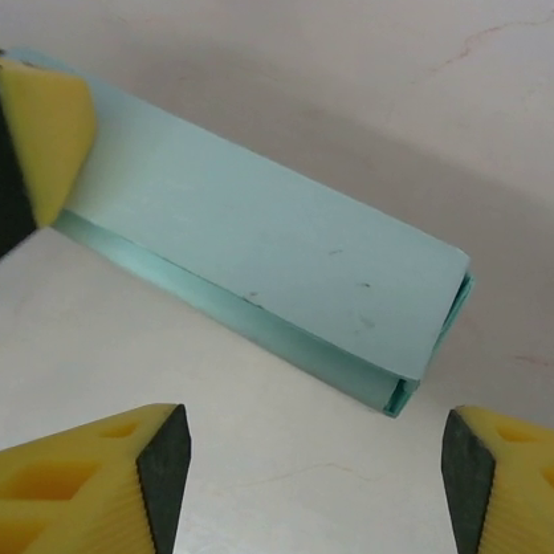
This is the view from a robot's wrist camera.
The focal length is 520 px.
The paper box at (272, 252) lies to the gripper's left.
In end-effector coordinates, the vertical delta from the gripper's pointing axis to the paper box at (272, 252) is 0.013 m up.
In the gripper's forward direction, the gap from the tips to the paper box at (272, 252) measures 0.045 m.
